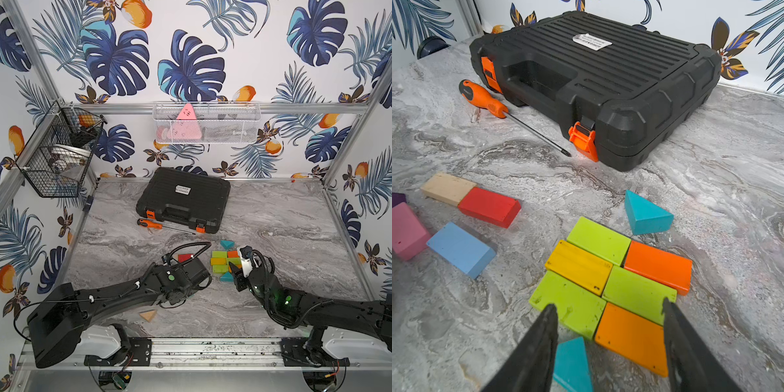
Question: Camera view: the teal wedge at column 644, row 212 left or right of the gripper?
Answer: Right.

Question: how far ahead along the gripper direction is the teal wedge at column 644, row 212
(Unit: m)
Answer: 0.130 m.

